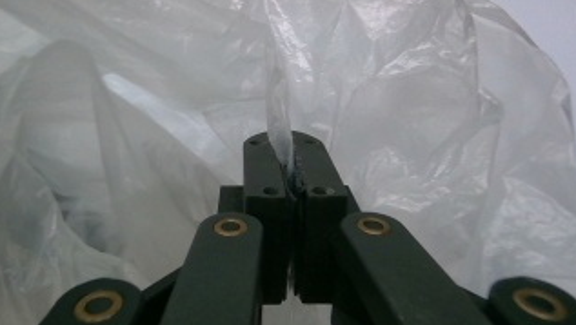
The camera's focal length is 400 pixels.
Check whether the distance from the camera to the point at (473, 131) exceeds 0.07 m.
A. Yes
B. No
A
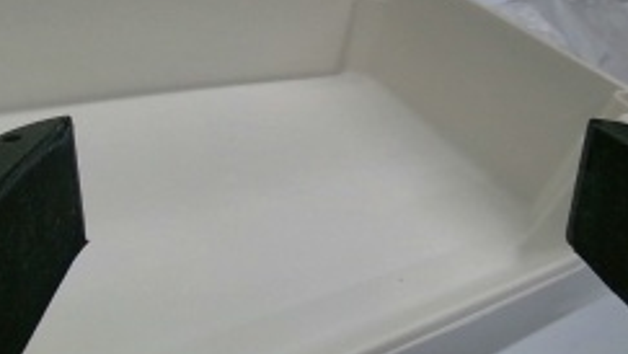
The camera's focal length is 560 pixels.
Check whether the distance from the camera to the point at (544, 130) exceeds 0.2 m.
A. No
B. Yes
B
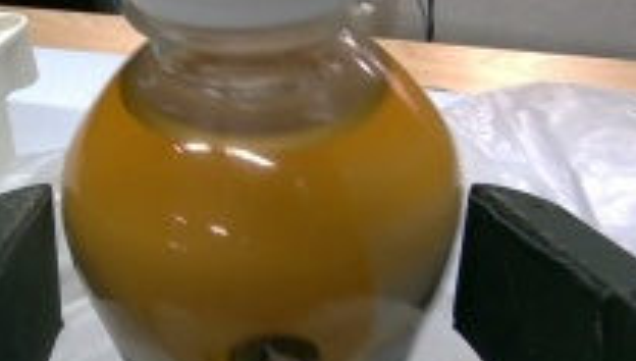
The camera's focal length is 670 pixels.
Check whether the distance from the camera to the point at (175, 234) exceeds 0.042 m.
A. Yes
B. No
A
